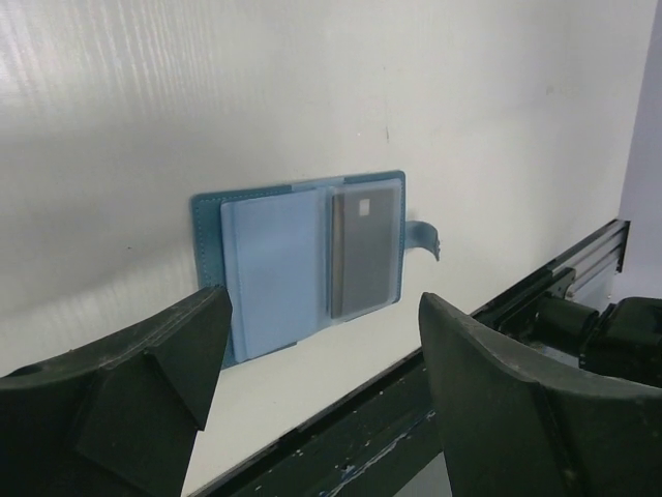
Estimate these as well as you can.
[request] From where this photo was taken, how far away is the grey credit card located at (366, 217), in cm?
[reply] Around 27.2 centimetres
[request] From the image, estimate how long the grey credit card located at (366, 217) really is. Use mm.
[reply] Around 86 millimetres
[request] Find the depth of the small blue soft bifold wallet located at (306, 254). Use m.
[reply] Around 0.247 metres
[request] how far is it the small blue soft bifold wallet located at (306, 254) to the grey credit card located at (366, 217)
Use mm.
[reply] Around 52 millimetres
